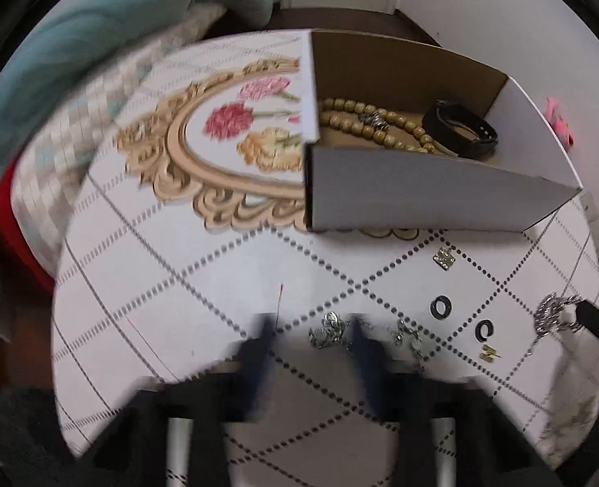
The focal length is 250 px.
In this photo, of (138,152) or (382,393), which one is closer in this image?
(382,393)

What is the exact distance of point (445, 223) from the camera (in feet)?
0.439

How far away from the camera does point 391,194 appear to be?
0.107 meters

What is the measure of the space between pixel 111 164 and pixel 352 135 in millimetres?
216

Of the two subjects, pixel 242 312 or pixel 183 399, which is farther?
pixel 242 312

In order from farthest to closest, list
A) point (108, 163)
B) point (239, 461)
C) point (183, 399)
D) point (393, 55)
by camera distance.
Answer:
point (108, 163)
point (393, 55)
point (239, 461)
point (183, 399)

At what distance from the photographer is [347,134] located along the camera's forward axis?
17.0 cm

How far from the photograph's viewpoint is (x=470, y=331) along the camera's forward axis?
119 mm

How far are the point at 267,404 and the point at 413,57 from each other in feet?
0.803

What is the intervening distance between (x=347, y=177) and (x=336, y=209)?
2.8 cm

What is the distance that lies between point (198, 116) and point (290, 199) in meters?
0.127

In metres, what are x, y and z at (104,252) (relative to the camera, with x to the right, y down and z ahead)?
(-0.147, 0.005, 0.146)

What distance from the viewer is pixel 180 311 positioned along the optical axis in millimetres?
130

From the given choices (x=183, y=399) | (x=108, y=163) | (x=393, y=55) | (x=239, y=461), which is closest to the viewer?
(x=183, y=399)

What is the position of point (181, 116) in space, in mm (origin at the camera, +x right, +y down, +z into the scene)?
(-111, -119, 192)

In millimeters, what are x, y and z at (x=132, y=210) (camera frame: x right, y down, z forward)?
(-126, -26, 157)

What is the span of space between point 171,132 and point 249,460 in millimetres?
251

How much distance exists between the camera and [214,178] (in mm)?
162

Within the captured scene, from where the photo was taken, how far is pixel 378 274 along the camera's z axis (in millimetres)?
135

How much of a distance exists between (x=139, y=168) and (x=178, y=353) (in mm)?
151

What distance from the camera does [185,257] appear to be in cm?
14.2

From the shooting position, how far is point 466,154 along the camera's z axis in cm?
15.5

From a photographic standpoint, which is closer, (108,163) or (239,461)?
(239,461)
